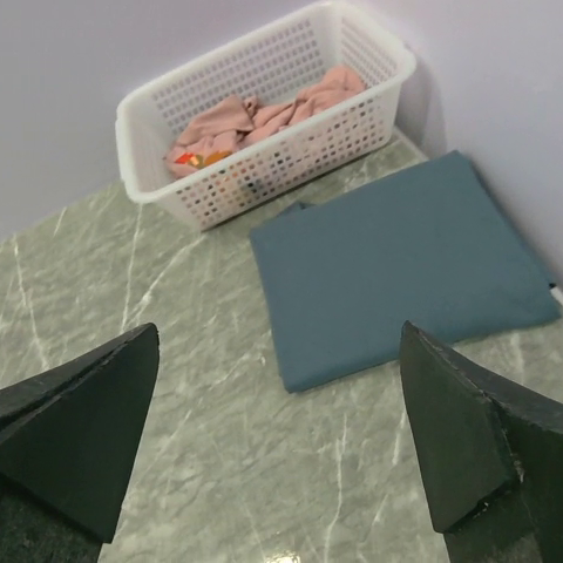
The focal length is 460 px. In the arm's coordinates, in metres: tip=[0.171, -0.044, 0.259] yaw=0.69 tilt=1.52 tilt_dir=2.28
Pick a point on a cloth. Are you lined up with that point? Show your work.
Cloth: at (415, 246)
Spot straight below the gripper: (394, 497)
Offset right in the image ≈ 0.049 m
Offset up in the image ≈ 0.219 m
Image right, in the arm's axes = (cos(yaw), sin(yaw)) = (cos(0.69), sin(0.69)) = (0.771, 0.637)
Image up, in the arm's axes = (-sin(yaw), cos(yaw)) = (-0.637, 0.771)
Move = offset right × image right + offset up × image up = 0.049 × (0.771, 0.637) + 0.219 × (-0.637, 0.771) = (-0.102, 0.200) m
Target = tip + move = (0.171, -0.044) + (-0.102, 0.200) = (0.069, 0.156) m
Length of the move = √((-0.102)² + 0.200²) = 0.225 m
Lined up (within 0.02 m)? 0.225 ≥ 0.02, so no
